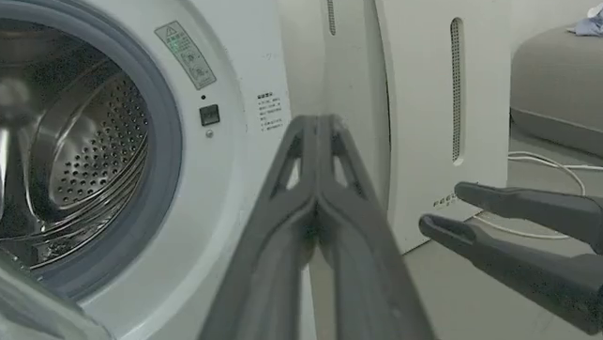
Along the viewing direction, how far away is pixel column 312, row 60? roughly 1.128 m
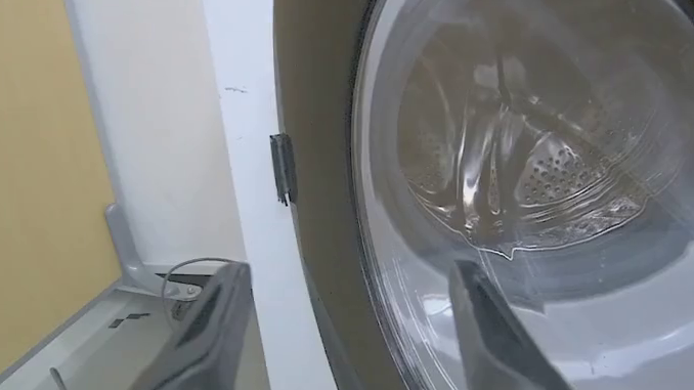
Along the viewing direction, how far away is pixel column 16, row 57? roughly 0.892 m
